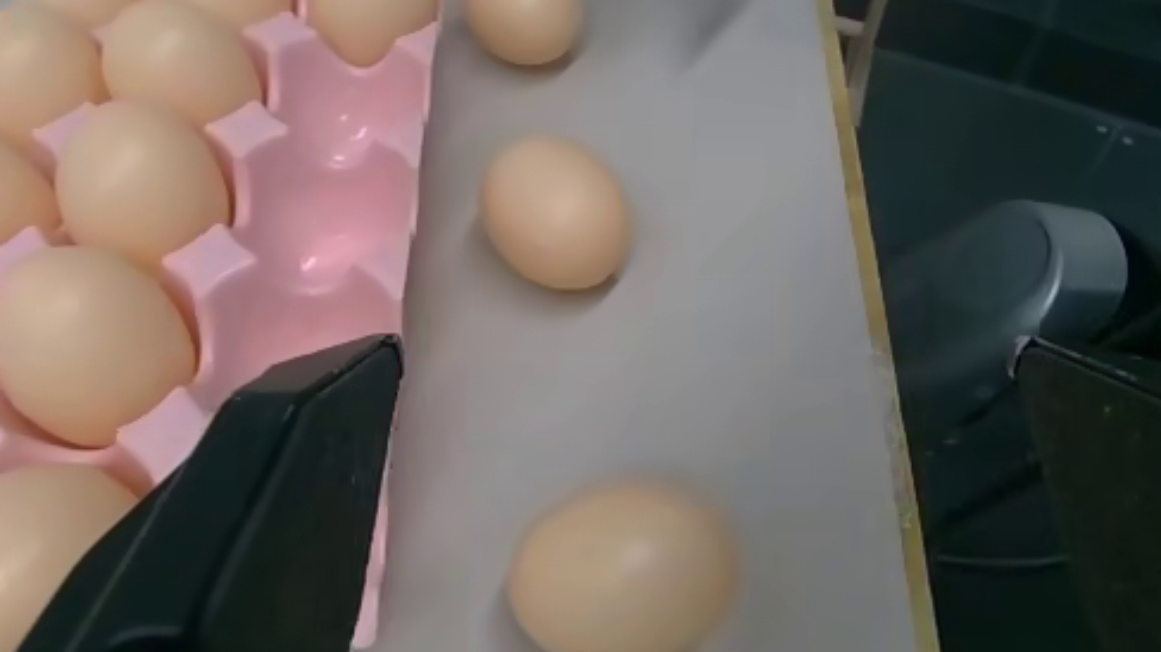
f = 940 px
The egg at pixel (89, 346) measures 4 cm across.
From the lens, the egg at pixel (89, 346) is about 20 cm away.
